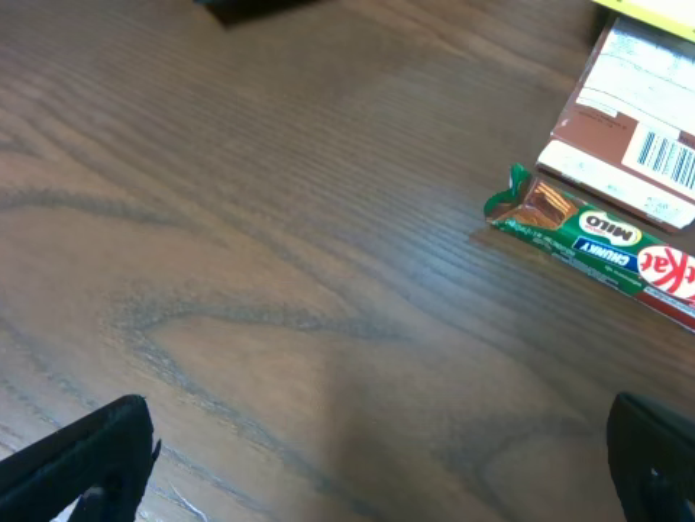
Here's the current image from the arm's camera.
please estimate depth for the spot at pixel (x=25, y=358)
The distance from the camera to the spot at pixel (x=25, y=358) comes out to 18.2 centimetres.
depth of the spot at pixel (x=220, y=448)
The spot at pixel (x=220, y=448) lies at roughly 17.0 centimetres from the camera.
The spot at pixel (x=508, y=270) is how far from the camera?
By my estimate, the spot at pixel (x=508, y=270) is 21.1 centimetres from the camera.
